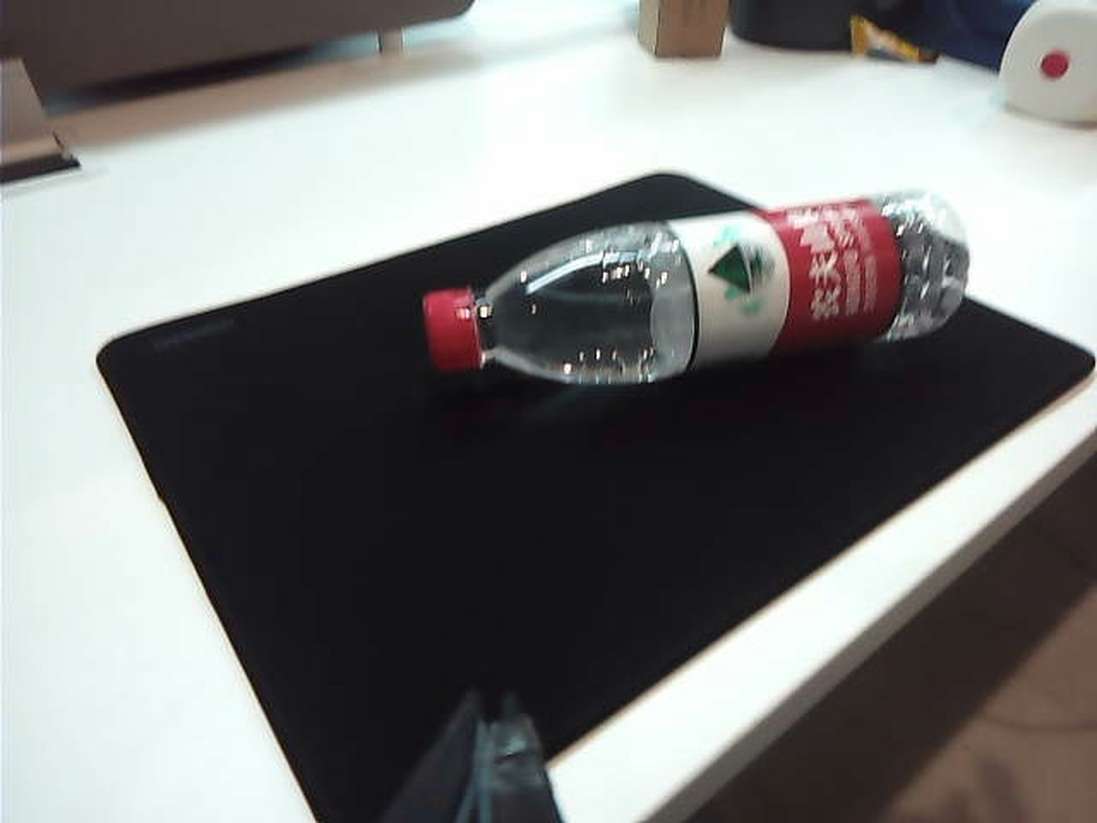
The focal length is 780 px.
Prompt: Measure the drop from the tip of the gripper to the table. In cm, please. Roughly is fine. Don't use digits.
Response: eleven centimetres

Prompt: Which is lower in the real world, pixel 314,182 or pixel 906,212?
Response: pixel 314,182

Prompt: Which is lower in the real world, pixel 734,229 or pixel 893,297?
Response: pixel 893,297

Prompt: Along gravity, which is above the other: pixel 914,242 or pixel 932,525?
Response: pixel 914,242

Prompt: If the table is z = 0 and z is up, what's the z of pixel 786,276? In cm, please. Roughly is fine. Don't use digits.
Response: five centimetres

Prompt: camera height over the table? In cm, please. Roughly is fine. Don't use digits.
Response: twenty centimetres

